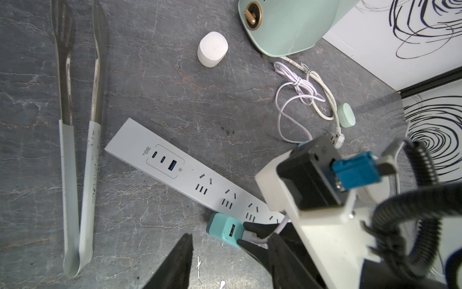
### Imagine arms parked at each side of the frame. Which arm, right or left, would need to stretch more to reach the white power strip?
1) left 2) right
2)

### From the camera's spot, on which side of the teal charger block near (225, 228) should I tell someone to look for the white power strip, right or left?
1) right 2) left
2)

